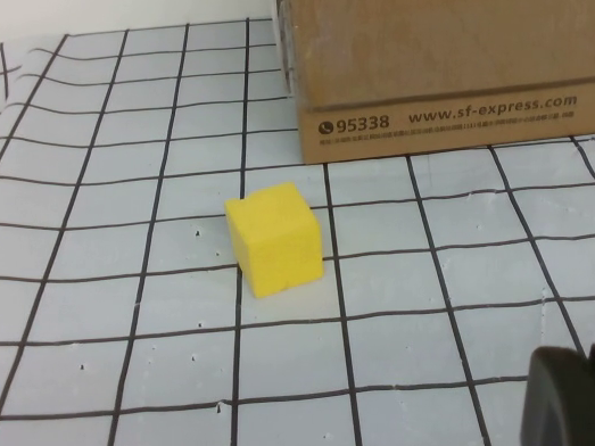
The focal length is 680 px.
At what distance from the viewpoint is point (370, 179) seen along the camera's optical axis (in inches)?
15.54

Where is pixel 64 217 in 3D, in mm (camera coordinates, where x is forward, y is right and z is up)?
(391, -131, 3)

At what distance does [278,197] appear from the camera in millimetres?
331

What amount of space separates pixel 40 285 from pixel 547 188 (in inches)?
10.73

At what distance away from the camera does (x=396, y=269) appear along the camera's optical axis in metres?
0.34

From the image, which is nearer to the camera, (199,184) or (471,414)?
(471,414)

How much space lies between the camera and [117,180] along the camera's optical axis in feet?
1.36

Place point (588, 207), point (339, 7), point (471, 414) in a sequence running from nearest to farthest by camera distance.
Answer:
point (471, 414) < point (339, 7) < point (588, 207)

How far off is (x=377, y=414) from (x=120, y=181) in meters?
0.22

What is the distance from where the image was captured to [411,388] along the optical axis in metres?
0.28

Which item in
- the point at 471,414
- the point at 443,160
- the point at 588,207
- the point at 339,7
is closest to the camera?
the point at 471,414

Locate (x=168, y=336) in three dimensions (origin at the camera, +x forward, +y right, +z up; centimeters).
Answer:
(31.8, -5.9, -5.2)

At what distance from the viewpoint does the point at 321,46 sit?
0.35 metres

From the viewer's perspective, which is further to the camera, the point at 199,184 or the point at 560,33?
the point at 199,184

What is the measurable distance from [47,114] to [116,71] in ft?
0.23

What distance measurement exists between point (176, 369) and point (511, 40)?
23.4 centimetres

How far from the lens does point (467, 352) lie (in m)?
0.30

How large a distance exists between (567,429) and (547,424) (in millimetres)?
14

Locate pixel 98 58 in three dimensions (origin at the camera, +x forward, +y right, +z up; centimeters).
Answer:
(54.0, -15.4, 12.8)

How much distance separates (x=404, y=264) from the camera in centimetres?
34.0

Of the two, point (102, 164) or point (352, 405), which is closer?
point (352, 405)

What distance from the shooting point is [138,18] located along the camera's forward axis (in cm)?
56.7

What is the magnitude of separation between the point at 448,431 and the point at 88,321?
6.82 inches
